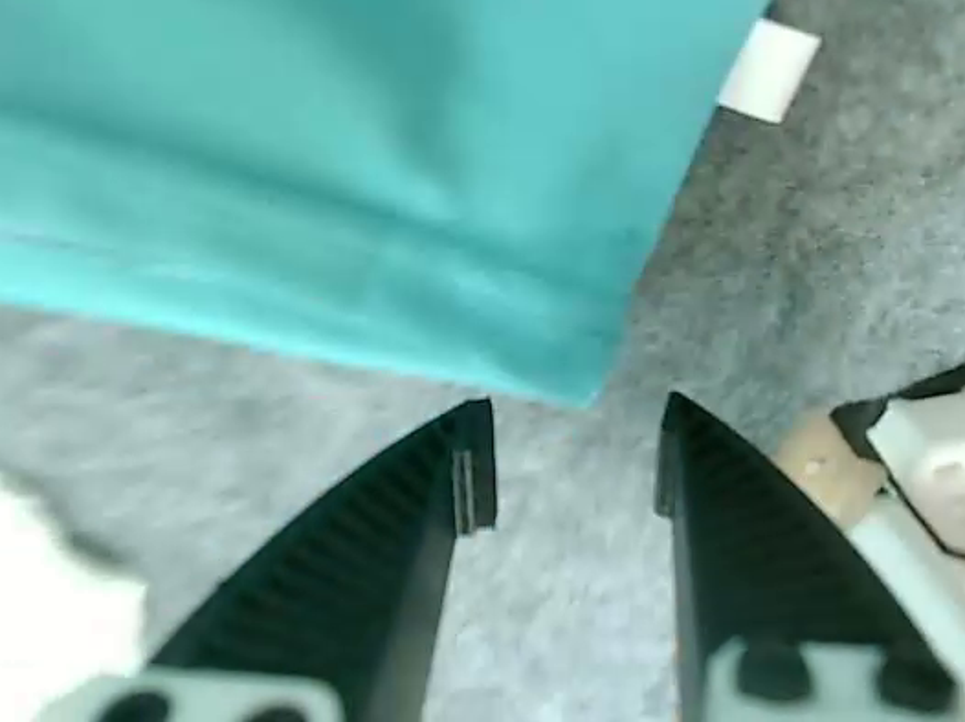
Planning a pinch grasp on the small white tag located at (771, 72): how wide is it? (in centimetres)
1.1 cm

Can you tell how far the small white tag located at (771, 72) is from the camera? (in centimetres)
13.1 cm

